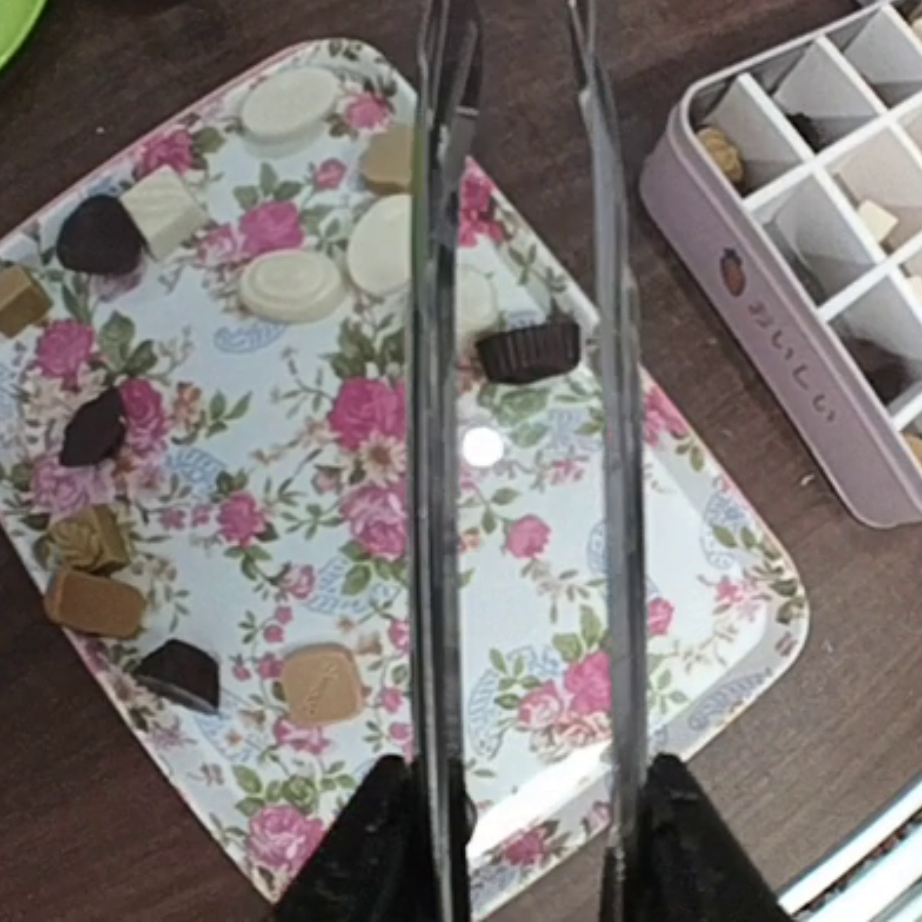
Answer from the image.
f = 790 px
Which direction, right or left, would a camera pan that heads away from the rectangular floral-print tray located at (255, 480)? Right
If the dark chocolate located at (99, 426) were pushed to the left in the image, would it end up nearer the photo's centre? No
